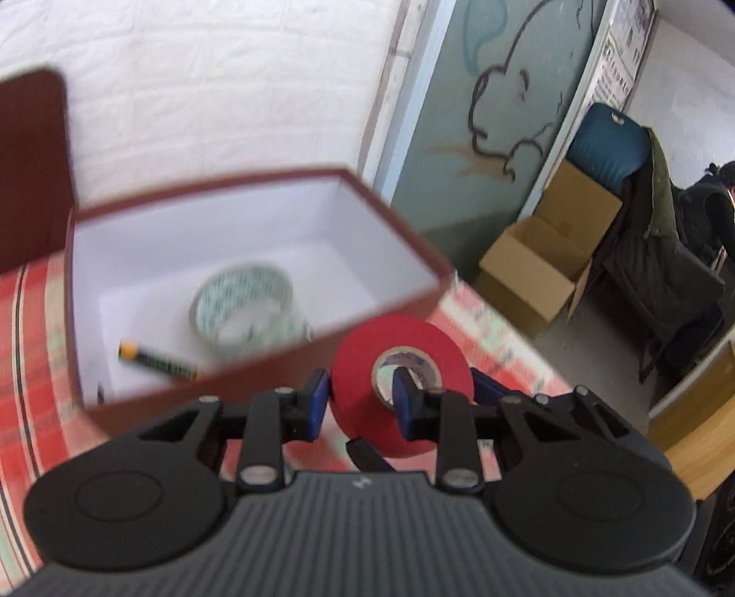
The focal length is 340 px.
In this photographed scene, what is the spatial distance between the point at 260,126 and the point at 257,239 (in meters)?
0.205

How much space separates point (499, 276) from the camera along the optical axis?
106.3cm

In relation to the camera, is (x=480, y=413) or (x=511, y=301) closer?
(x=480, y=413)

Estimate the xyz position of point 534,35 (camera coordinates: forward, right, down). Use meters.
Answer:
(0.607, 0.459, -0.680)

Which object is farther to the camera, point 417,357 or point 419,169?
point 419,169

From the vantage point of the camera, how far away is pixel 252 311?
321 mm

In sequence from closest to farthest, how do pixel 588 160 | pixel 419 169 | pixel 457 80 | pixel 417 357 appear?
pixel 417 357, pixel 457 80, pixel 419 169, pixel 588 160

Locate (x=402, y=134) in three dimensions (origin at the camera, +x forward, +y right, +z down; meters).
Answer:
(0.587, 0.083, -0.302)

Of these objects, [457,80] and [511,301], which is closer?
[457,80]

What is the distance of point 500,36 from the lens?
555mm

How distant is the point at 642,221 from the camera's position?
966 millimetres

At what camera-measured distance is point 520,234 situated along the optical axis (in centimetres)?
127.7

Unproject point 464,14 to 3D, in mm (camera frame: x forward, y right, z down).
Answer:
(462, 201, -537)

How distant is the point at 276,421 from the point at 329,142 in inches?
21.83

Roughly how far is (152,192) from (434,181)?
2.223 feet

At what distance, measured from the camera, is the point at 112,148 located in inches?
12.45

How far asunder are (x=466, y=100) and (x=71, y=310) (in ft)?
2.583

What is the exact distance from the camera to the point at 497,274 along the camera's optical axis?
1.067m

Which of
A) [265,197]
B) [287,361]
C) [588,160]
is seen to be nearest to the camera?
[287,361]

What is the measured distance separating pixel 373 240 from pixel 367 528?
0.319m

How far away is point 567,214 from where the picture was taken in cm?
120.7

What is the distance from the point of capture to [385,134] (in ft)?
1.933

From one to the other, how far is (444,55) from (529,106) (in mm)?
478
